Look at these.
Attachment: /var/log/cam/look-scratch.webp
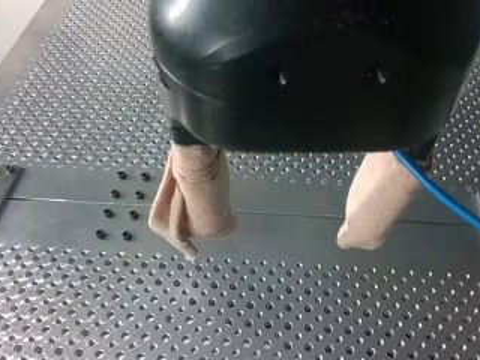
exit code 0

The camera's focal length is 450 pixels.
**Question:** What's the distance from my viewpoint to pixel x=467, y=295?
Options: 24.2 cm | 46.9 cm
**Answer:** 46.9 cm

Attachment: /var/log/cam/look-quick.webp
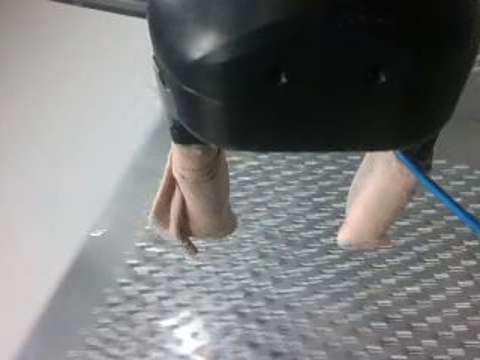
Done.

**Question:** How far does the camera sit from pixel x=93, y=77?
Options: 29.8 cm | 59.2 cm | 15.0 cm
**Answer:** 59.2 cm

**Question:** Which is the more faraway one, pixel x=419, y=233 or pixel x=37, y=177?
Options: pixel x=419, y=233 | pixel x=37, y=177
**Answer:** pixel x=37, y=177

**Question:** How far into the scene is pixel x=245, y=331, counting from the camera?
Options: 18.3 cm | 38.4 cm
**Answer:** 38.4 cm

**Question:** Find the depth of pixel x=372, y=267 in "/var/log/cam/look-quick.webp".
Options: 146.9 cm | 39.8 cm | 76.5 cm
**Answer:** 39.8 cm

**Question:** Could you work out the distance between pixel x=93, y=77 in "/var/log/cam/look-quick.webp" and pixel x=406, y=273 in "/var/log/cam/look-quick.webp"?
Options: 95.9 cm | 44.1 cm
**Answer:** 44.1 cm

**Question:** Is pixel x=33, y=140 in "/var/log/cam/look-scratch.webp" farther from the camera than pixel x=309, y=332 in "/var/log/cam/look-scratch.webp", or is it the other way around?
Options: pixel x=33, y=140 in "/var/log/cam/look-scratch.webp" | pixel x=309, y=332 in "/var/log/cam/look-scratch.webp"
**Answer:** pixel x=33, y=140 in "/var/log/cam/look-scratch.webp"

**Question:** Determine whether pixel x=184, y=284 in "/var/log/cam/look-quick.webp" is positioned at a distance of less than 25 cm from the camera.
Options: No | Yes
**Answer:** No

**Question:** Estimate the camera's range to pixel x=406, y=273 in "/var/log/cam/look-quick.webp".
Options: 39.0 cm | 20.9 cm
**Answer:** 39.0 cm

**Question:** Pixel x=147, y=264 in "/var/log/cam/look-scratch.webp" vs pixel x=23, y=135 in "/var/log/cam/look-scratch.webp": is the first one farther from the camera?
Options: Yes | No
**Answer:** No

